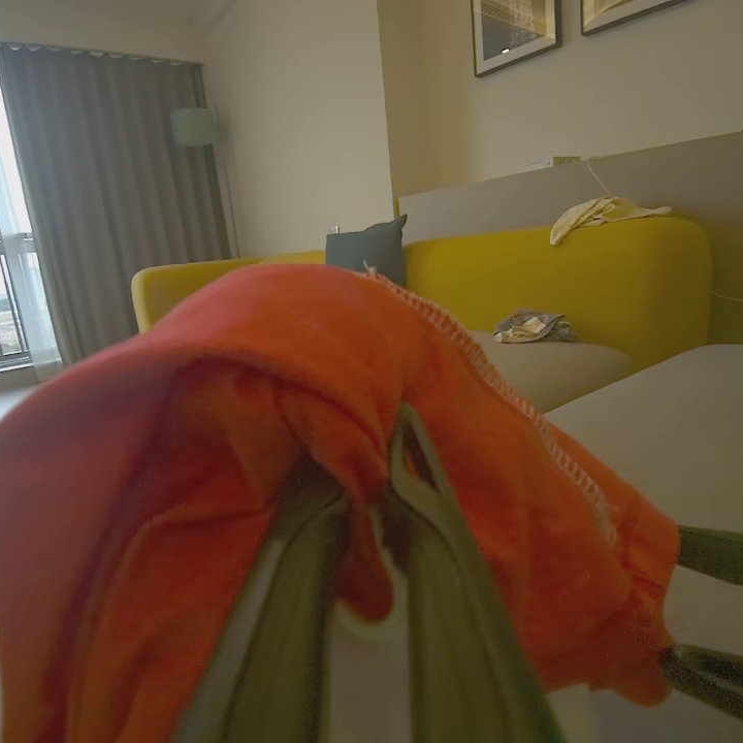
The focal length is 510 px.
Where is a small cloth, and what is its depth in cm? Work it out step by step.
Pixel: (529, 326)
Endpoints: (496, 326), (570, 326)
Span in pixels = 570 - 496 = 74 px
Real span ≈ 18.7 cm
Depth = focal length × real span / span in pixels = 510 × 18.7 / 74 = 128.9 cm
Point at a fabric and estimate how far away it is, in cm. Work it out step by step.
Pixel: (125, 210)
Endpoints: (27, 205), (214, 166)
Span in pixels = √((214 - 27)² + (205 - 166)²) = 191 px
Real span ≈ 115.1 cm
Depth = focal length × real span / span in pixels = 510 × 115.1 / 191 = 307.3 cm
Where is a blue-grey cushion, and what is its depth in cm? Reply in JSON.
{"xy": [368, 249], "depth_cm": 193.5}
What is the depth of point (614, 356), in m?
1.222
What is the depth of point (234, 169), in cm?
336.0
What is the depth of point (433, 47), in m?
2.282
